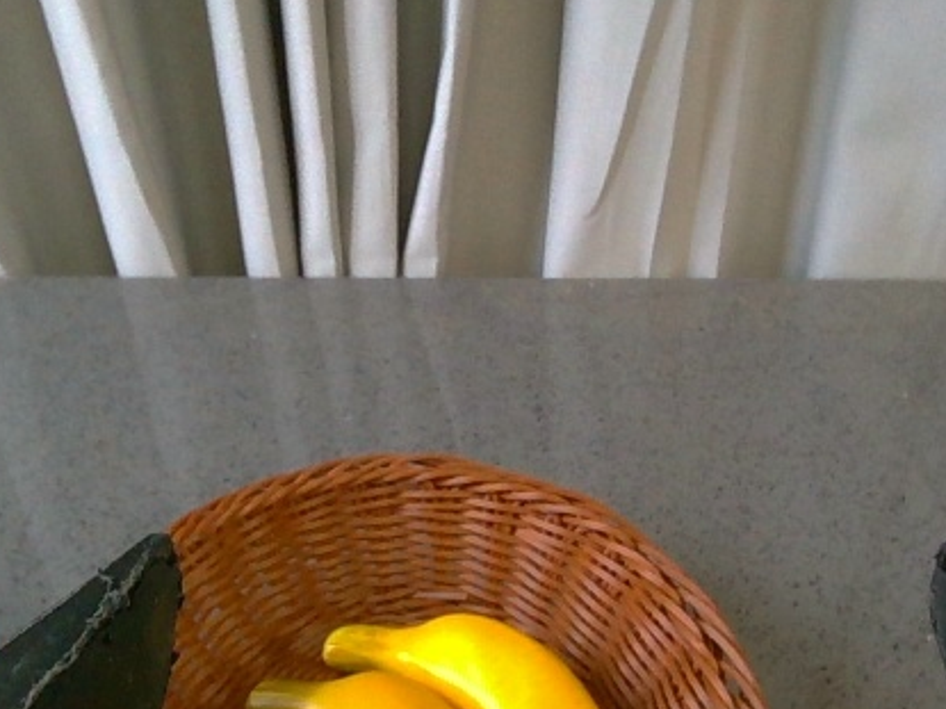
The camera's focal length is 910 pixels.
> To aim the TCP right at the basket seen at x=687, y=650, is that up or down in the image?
down
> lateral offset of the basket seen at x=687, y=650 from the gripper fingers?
right by 0.061 m
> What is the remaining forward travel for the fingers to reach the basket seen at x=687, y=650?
0.141 m
